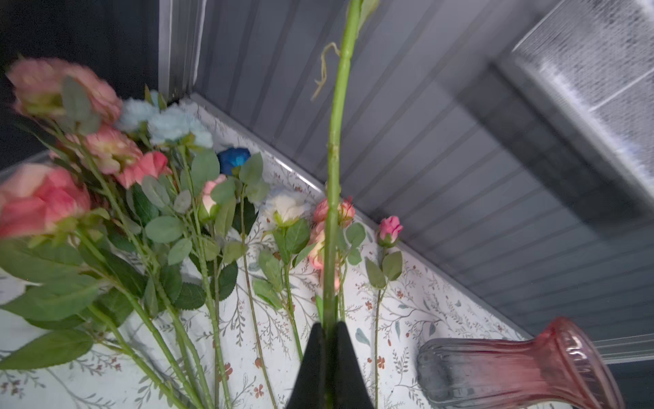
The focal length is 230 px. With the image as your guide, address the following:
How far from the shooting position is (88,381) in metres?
0.21

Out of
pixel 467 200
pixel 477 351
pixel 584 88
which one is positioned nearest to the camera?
pixel 584 88

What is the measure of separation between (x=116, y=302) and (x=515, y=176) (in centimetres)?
60.0

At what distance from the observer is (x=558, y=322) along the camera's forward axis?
0.27 meters

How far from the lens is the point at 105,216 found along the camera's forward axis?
0.23 m

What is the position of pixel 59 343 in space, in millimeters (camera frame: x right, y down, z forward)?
(-231, 111, 197)

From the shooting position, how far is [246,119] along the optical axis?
1.617 ft

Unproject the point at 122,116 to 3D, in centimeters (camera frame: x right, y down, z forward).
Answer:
(-25.4, -10.2, 28.3)

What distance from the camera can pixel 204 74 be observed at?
45.5 cm

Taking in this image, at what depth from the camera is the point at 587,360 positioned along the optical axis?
0.922 feet

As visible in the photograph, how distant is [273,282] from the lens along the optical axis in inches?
12.91

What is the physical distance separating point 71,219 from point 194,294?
0.427ft

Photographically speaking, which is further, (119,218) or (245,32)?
(245,32)

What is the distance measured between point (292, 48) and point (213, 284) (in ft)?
1.19

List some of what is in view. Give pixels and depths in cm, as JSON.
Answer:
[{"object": "deep blue rose", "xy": [233, 158], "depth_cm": 35.2}]

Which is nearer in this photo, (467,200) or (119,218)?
(119,218)

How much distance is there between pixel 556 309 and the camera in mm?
588

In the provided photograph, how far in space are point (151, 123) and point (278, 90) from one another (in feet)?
0.73
